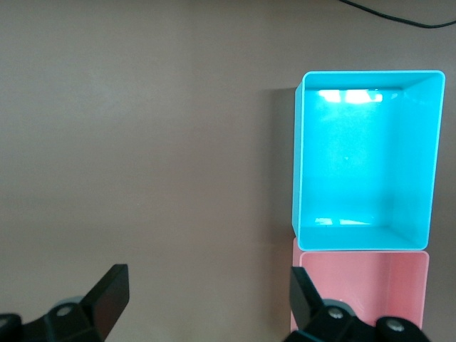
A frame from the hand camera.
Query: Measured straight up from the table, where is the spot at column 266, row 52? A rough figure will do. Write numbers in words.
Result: zero centimetres
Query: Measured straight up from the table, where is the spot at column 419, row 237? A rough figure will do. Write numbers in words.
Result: eight centimetres
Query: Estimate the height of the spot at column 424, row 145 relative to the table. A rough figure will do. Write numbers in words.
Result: seven centimetres
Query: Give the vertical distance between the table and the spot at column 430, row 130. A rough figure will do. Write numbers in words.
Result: eight centimetres
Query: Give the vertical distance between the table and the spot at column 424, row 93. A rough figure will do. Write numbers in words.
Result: six centimetres
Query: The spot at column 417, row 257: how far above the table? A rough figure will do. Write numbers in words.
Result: seven centimetres
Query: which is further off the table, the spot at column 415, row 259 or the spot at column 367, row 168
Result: the spot at column 415, row 259
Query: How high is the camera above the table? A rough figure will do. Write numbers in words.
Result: fifty-eight centimetres
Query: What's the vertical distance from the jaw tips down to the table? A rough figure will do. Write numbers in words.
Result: forty-three centimetres
